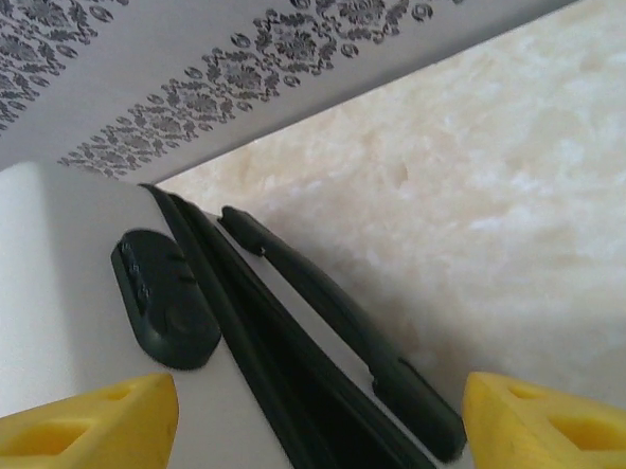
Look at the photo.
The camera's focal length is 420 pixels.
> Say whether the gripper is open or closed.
It is open.
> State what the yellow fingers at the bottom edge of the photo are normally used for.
They are used for grasping and holding objects.
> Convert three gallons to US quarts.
12 quarts
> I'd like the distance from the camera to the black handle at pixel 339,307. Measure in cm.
23 centimetres
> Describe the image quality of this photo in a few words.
Slightly soft and grainy
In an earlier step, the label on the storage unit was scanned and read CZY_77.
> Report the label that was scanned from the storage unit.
The scanned label was CZY_77.
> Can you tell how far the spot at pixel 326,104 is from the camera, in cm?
37 centimetres
